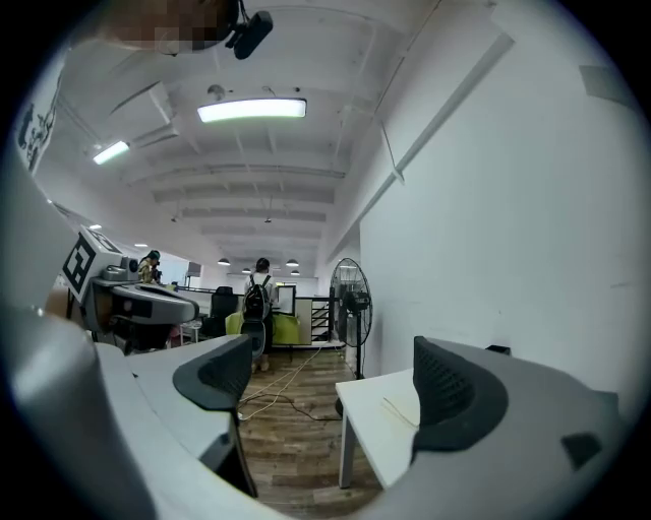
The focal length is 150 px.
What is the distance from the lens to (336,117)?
5.977 feet

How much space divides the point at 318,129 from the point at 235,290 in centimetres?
595.4

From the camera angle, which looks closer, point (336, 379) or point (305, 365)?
point (336, 379)

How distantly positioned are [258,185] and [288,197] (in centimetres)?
85.2

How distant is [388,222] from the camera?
146.3 cm

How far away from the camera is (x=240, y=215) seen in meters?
4.631

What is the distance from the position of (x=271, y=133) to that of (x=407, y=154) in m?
2.275

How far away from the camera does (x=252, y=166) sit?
263.7 centimetres

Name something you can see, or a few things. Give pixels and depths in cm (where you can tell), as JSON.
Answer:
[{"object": "person", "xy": [260, 295], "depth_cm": 182.4}, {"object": "cream case", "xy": [403, 409]}]

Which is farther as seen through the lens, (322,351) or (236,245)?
(236,245)

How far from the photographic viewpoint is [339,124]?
1952 mm

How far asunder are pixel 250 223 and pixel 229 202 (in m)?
1.067

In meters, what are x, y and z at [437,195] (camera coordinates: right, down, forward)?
(0.698, -0.418, 0.820)

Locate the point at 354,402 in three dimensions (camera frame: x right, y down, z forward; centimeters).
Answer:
(9.0, 48.4, 41.4)

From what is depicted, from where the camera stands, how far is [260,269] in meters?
2.156

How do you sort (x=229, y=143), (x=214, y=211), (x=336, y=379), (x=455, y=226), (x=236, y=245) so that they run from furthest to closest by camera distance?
(x=236, y=245) > (x=214, y=211) > (x=229, y=143) > (x=336, y=379) > (x=455, y=226)

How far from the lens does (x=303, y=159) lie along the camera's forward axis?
8.788ft

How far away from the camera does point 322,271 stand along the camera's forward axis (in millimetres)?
5100
